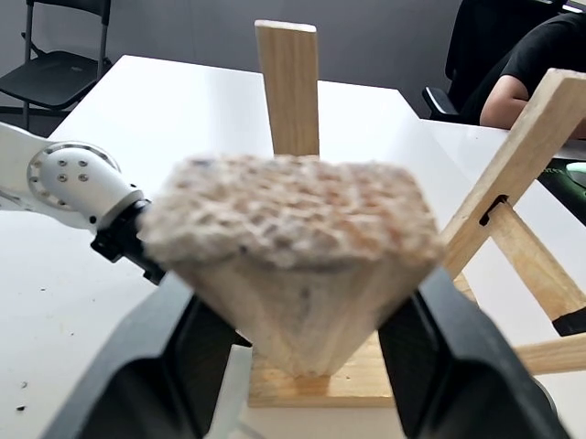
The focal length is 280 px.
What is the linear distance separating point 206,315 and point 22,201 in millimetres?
235

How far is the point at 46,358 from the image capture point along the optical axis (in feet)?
0.71

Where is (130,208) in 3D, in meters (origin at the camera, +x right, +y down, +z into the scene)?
(-0.132, -0.019, 0.221)

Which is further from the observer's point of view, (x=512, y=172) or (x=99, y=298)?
(x=99, y=298)

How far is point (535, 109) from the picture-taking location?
12.9 centimetres

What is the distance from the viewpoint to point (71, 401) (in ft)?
0.15

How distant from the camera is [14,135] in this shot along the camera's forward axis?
19.8 centimetres

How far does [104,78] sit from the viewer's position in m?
0.55

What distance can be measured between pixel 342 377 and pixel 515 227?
0.506 ft

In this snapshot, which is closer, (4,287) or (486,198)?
(486,198)

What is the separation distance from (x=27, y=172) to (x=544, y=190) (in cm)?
65.0

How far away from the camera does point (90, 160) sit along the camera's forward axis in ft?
0.70

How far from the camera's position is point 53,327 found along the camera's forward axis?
9.12 inches

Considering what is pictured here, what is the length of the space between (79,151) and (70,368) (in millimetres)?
167

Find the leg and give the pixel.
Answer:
(287, 230)

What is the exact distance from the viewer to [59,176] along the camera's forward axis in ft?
0.67

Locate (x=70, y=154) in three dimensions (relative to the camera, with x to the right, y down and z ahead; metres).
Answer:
(-0.170, -0.059, 0.209)
